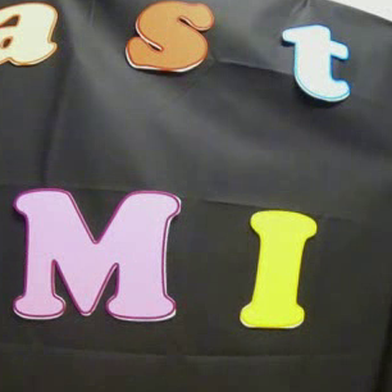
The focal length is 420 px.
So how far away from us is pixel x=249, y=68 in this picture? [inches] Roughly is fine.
Approx. 42 in

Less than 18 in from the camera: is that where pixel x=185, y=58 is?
No

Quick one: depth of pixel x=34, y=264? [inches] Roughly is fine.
Approx. 33 in

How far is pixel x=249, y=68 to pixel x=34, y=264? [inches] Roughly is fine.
Approx. 30 in

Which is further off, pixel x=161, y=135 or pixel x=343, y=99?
Pixel x=343, y=99

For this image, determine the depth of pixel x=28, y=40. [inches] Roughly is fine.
Approx. 37 in

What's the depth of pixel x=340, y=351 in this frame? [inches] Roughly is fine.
Approx. 37 in

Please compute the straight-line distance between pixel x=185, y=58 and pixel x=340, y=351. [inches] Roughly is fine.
Approx. 37 in

